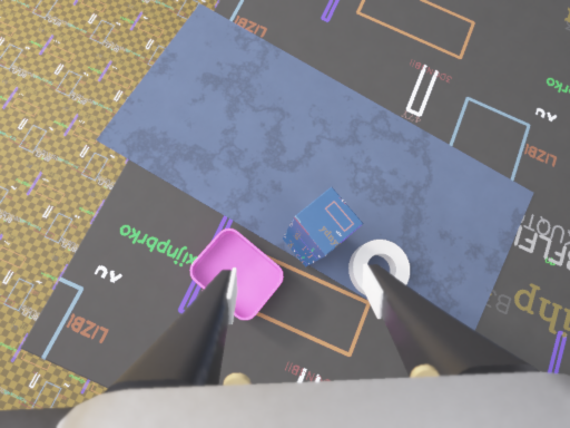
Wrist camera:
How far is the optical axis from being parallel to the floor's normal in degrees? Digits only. 13
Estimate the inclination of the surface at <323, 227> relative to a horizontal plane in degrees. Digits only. 0
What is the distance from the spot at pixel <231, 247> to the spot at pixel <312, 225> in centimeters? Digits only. 13.9
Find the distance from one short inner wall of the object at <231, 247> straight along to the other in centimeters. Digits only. 7.8
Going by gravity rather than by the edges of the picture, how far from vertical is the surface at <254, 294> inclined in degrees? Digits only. 90
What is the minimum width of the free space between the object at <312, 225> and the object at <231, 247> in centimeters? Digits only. 2.4
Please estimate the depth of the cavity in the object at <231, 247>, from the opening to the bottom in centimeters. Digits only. 2.1
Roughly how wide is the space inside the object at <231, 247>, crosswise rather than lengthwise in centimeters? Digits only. 6.2
